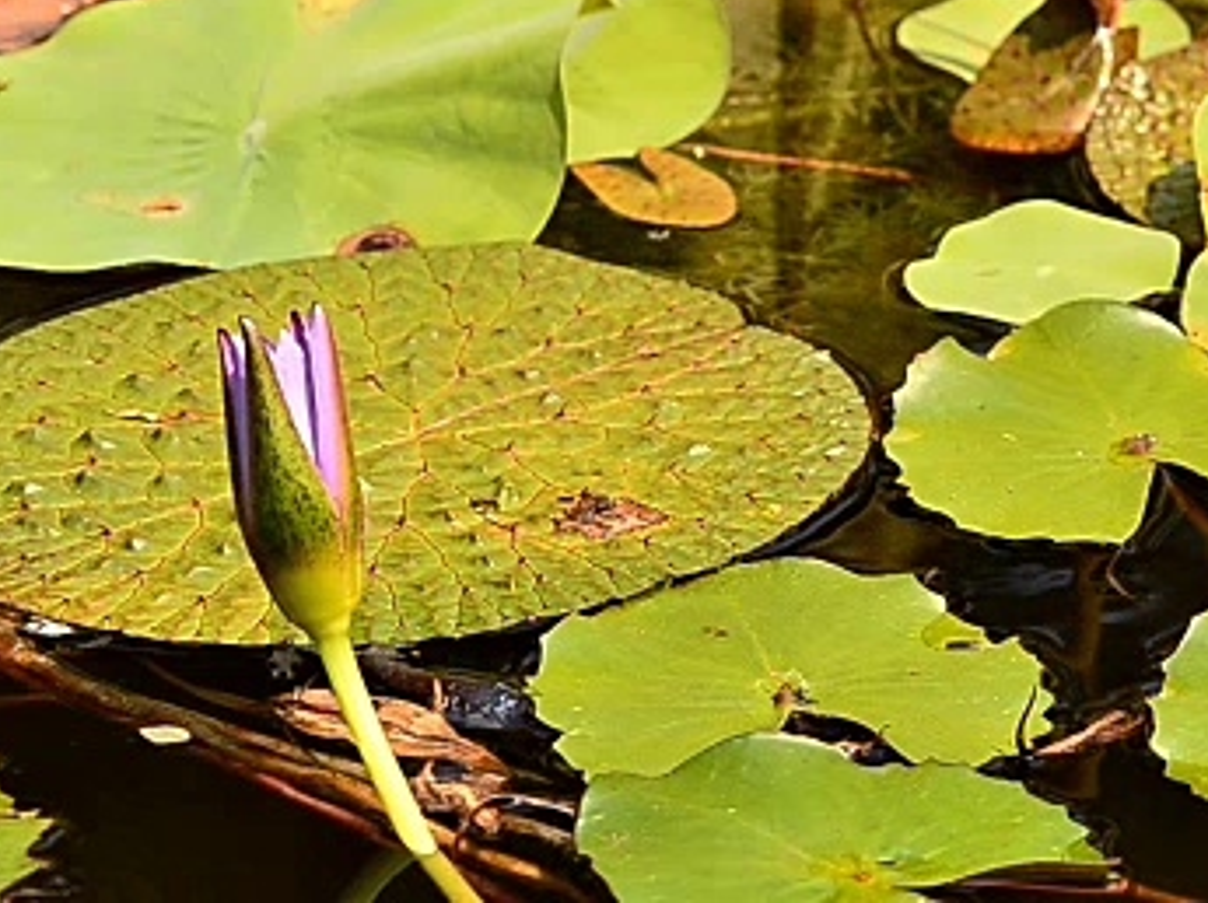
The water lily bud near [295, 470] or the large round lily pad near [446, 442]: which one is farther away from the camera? The large round lily pad
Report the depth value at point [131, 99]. 192.7 centimeters
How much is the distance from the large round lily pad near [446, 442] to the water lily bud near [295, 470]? 29.3 centimeters
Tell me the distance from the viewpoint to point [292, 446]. 138.4 centimeters
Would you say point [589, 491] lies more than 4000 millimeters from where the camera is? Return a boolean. False
